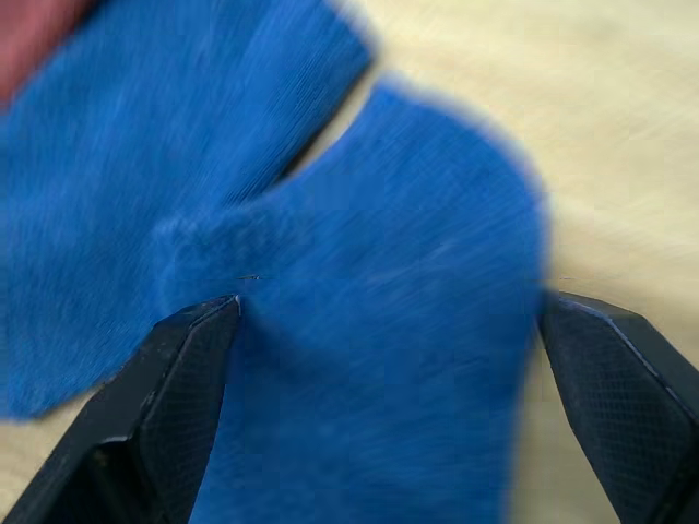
nearer the camera, the spot at (642,97) or the spot at (194,369): The spot at (194,369).
nearer the camera, the spot at (449,489) or the spot at (353,90): The spot at (449,489).
sensor-to-spot at (260,501) distance: 9.1 cm.
the spot at (125,337) distance from lens: 10.1 cm.
real distance the spot at (642,97) to the spot at (229,236): 11.5 cm.
the spot at (229,236) z distance from camera: 10.1 cm.
